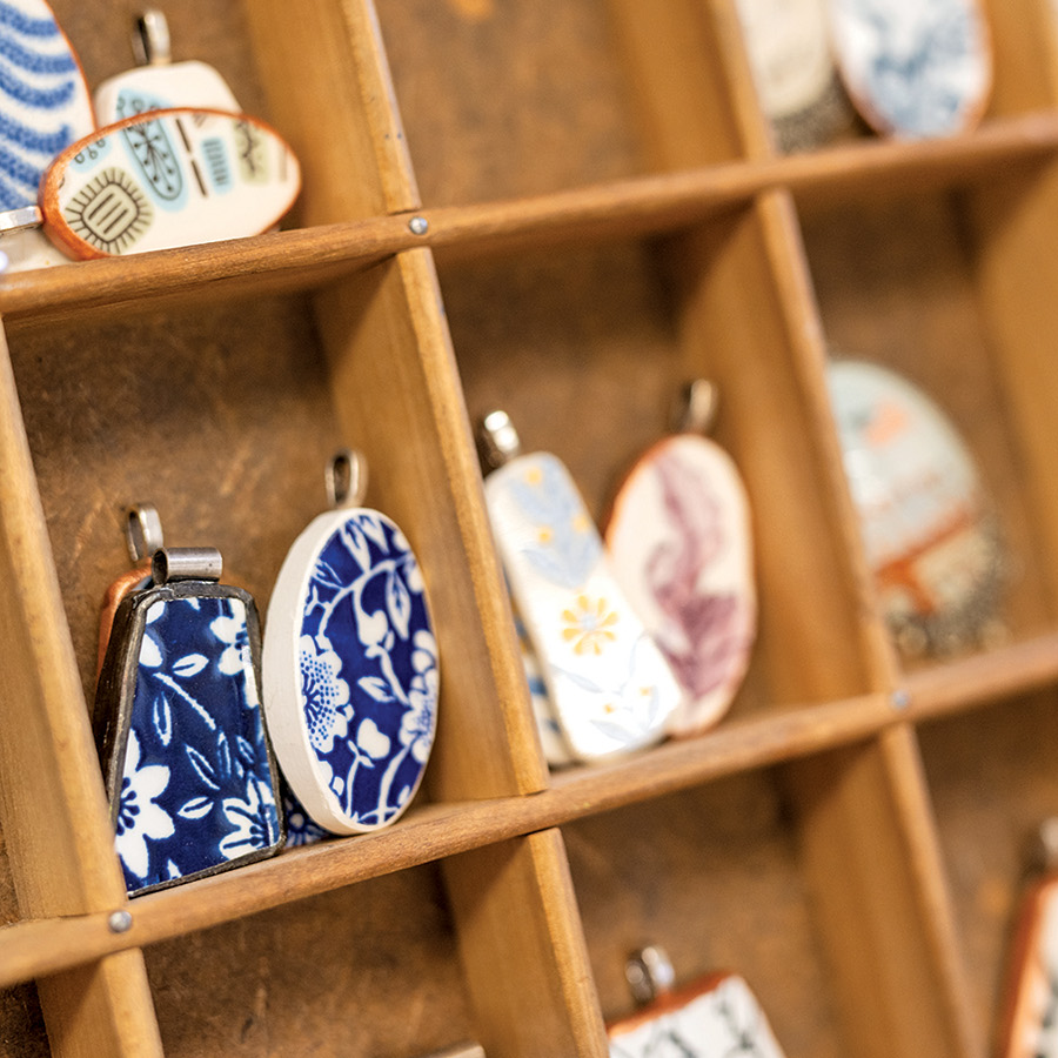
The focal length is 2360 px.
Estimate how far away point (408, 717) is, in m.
0.268
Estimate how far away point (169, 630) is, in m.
0.255
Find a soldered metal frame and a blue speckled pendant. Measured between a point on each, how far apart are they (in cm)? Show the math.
Soldered metal frame: pixel (125, 684), depth ~ 25.2 cm
Blue speckled pendant: pixel (353, 665), depth ~ 26.5 cm
Offset across the image ~ 2.3 cm
Depth offset = 26.5 - 25.2 = 1.3 cm
Straight-line distance = sqrt(offset across the image**2 + depth offset**2) = sqrt(2.3**2 + 1.3**2) = 2.6 cm
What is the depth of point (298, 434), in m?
0.286
